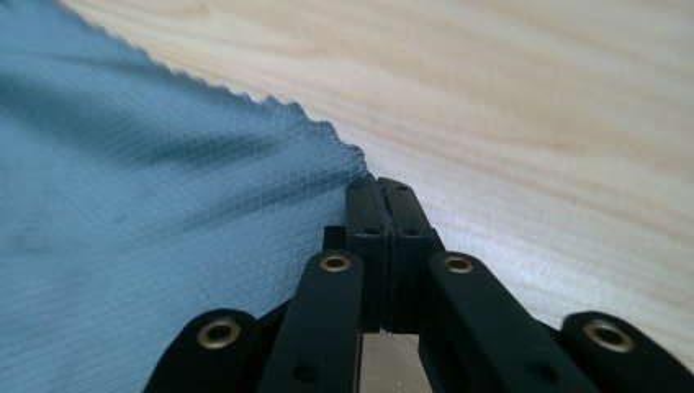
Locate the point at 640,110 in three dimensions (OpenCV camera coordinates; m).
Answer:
(0.119, -0.035, 0.143)

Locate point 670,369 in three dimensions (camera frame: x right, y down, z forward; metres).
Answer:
(0.046, 0.025, 0.051)

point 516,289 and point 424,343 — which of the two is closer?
point 424,343

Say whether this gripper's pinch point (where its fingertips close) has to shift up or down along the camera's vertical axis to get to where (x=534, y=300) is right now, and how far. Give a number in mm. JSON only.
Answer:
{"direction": "down", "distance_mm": 27}

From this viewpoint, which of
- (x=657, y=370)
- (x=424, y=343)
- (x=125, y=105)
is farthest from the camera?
(x=125, y=105)

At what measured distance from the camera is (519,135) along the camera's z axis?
5.50 inches

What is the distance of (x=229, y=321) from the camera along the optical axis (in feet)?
0.198

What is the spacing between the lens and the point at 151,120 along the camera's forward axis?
0.422 ft

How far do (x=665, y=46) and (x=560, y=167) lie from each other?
0.085 meters

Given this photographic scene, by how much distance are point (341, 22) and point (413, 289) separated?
0.446ft

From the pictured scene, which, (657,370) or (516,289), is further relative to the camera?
(516,289)

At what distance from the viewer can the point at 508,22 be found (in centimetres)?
16.4

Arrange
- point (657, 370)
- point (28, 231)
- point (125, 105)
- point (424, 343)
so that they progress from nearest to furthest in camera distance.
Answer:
point (657, 370)
point (424, 343)
point (28, 231)
point (125, 105)

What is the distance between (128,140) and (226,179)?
0.142 ft

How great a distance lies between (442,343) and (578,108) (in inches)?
4.91

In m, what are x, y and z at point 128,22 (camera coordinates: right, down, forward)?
(-0.105, -0.084, 0.170)

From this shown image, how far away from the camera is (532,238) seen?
0.123 m

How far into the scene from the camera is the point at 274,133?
12.6 centimetres

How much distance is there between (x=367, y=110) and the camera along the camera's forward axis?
0.146 m

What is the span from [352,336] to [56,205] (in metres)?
0.116

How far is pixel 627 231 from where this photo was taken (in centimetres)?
12.3

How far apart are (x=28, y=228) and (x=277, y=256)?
0.082 m

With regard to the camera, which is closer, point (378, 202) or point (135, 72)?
point (378, 202)

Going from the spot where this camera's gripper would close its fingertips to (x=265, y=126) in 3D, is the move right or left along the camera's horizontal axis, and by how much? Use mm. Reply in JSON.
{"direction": "left", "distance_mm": 38}

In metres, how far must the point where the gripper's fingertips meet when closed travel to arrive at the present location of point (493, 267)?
0.045

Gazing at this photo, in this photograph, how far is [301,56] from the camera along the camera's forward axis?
0.519ft

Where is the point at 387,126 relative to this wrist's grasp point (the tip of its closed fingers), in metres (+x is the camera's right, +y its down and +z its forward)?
(0.007, -0.034, 0.030)
